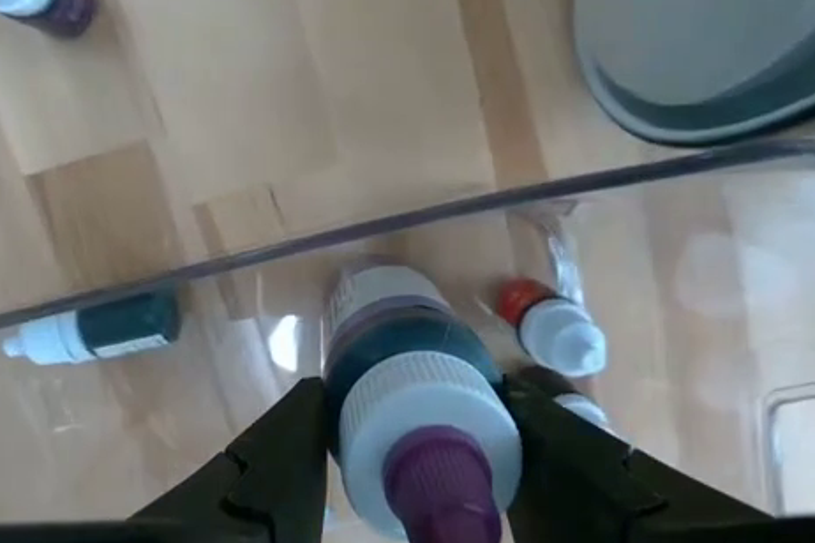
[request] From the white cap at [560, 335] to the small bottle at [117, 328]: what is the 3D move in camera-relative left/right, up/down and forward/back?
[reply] Left by 0.119 meters, up by 0.001 meters and forward by 0.018 meters
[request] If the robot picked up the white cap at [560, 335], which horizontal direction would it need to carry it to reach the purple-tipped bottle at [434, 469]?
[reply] Left
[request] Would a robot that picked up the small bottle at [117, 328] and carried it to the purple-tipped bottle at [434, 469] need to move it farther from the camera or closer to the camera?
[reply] Closer
